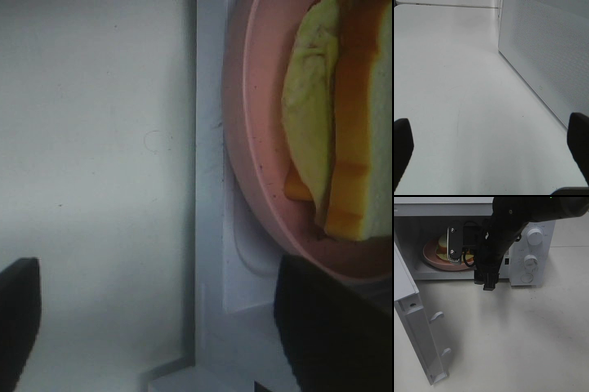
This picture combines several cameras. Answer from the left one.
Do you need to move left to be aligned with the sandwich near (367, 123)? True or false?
False
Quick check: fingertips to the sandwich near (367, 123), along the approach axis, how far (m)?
Approx. 0.109 m
